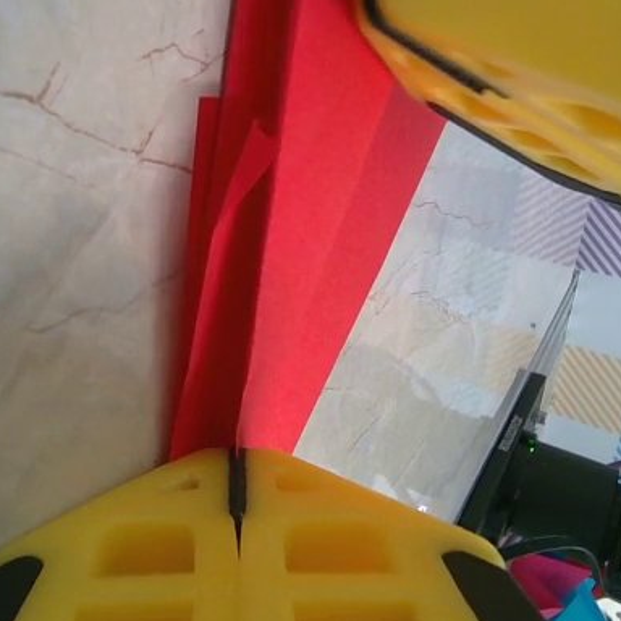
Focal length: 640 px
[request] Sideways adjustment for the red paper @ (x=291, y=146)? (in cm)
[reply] 0.7 to the right
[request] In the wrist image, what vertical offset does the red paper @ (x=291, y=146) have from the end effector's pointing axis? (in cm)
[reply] 4.7 up
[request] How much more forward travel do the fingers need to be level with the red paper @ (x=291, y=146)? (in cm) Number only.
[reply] 1.5
